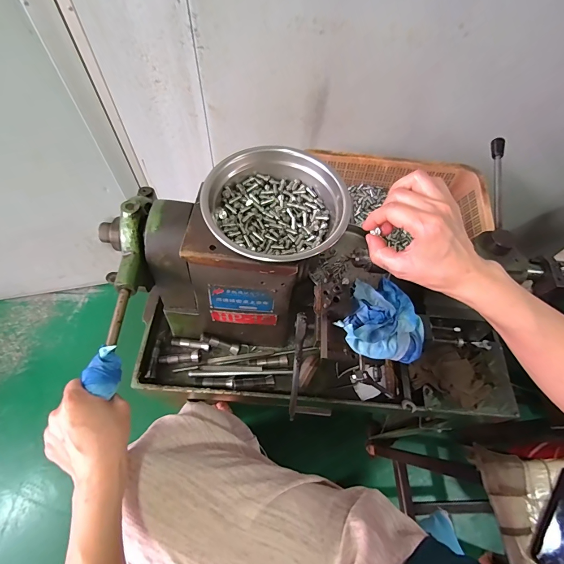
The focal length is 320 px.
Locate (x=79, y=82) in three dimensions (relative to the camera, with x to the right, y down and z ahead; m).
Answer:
(-0.438, -0.430, 0.696)

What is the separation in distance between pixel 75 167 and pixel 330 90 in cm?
80.7

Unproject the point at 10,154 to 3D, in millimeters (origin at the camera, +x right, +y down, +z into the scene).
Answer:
(-771, -364, 917)

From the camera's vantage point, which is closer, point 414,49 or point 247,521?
point 247,521

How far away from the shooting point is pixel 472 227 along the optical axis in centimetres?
70.3

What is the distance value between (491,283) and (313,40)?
58.3cm

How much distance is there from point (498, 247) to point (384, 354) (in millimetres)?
239

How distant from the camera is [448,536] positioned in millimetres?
502

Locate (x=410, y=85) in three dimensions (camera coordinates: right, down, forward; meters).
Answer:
(0.278, -0.426, 0.698)

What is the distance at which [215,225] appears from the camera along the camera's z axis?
0.35m

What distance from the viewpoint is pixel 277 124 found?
771mm

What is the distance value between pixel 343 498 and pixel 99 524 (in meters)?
0.26

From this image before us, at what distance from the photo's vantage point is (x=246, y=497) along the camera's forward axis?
343 mm

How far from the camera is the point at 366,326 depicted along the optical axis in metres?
0.41

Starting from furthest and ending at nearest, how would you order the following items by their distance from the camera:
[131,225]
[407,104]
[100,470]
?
[407,104]
[131,225]
[100,470]

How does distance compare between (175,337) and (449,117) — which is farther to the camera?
(449,117)

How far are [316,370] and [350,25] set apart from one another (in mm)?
643

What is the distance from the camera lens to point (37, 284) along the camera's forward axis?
52.38 inches

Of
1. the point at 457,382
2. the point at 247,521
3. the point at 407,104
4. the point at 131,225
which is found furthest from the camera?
the point at 407,104

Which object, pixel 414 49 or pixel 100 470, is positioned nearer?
pixel 100 470

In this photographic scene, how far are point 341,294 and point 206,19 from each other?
563 millimetres

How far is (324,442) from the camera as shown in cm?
117.2

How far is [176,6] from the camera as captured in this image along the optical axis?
1.868 ft
